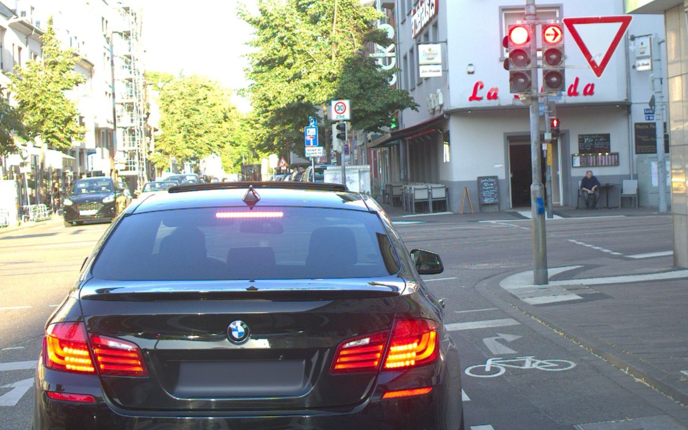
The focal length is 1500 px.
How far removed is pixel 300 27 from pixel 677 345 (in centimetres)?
3888

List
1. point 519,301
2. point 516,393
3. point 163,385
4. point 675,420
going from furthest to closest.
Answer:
point 519,301 → point 516,393 → point 675,420 → point 163,385

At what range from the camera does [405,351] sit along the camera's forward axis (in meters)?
5.78

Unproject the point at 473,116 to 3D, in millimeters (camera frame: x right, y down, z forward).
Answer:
(4038, -3083, 46867)

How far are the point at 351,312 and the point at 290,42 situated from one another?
44.8m

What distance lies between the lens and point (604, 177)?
152 feet

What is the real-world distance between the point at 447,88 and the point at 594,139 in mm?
6777

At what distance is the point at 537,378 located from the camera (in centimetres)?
1065

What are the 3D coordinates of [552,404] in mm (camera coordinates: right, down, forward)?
(1324, 1195, 9511)

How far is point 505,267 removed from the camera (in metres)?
21.5

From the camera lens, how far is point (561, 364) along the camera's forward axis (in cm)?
1127

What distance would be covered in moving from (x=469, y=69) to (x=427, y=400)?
4156 centimetres

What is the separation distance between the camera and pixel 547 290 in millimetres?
17232

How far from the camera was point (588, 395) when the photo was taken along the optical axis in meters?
9.83

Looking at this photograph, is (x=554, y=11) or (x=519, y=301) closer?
(x=519, y=301)

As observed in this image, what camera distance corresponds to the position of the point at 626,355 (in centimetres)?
1131

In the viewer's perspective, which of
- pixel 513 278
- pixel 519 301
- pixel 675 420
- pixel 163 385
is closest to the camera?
pixel 163 385

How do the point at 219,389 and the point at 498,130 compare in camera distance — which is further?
the point at 498,130

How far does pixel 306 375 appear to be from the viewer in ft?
18.9

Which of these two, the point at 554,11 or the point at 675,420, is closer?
the point at 675,420

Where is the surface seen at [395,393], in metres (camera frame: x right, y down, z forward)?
(0.19, 0.67, 5.69)

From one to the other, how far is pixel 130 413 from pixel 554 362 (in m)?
6.21

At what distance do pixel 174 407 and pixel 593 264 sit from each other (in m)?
16.1
